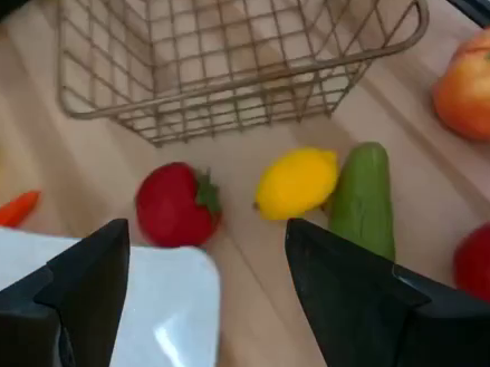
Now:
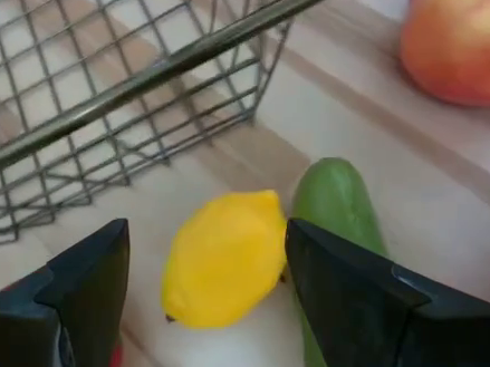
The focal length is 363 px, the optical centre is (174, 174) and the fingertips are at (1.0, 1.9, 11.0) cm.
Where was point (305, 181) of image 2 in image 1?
[354, 152]
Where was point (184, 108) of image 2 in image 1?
[287, 92]
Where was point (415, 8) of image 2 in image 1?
[449, 70]
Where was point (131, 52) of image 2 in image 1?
[261, 53]
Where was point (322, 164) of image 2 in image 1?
[366, 145]
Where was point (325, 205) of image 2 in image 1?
[362, 169]
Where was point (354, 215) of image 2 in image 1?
[378, 178]
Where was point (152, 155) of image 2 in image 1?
[259, 116]
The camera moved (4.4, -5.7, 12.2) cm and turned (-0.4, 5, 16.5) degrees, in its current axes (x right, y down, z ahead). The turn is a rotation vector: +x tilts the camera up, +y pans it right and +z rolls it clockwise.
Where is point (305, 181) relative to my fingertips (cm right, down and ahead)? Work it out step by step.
Match in image 1: (354, 152)
Lens distortion: small
With the camera's turn undone = (354, 152) rotated by (0.4, -5, -16.5) degrees = (303, 106)
Parallax in y = 106 - 181 = -75 px
Pixels from centre = 106 - 174 = -68 px
Depth = (focal length * move down - pixels from centre * move ahead) / parallax = (363 * (-5.7) - (-68) * 12.2) / (-75) = (-2069.1 - (-829.6)) / (-75) = -1239.5 / (-75) = 16.5 cm
Right of the camera = (x - centre x) * depth / focal length = (305 - 174) * 16.5 / 363 = 6.0 cm
Down from the camera = (y - centre y) * depth / focal length = (181 - 174) * 16.5 / 363 = 0.3 cm
From the fingertips = (right, down, depth) - fingertips = (6.0, 0.3, 16.5) - (1.0, 1.9, 11.0) = (5.0, -1.6, 5.5) cm
Would the fingertips close on that exact spot? no
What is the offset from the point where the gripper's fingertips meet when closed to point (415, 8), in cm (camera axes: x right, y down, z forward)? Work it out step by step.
Match in image 1: (449, 70)
Lens distortion: small
With the camera's turn undone = (449, 70) rotated by (0.4, -5, -16.5) degrees = (365, 7)
Parallax in x = 365 - 415 = -50 px
Pixels from centre = 365 - 174 = 191 px
Depth = (focal length * move right - pixels from centre * move ahead) / parallax = (363 * 4.4 - 191 * 12.2) / (-50) = (1597.2 - 2330.2) / (-50) = -733 / (-50) = 14.7 cm
Right of the camera ~ 10.0 cm
Down from the camera ~ -6.8 cm
From the fingertips = (right, down, depth) - fingertips = (10.0, -6.8, 14.7) - (1.0, 1.9, 11.0) = (9.0, -8.7, 3.7) cm
Would the fingertips close on that exact spot? no
